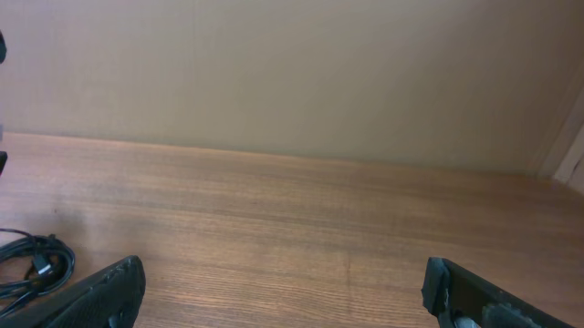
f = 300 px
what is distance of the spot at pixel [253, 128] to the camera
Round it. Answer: 63 centimetres
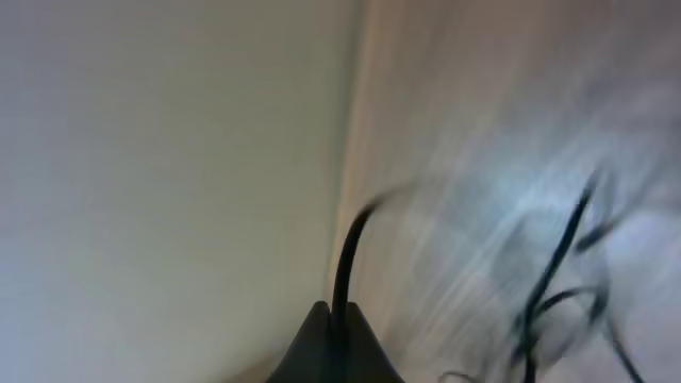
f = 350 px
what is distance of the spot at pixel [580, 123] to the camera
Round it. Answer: 22 centimetres
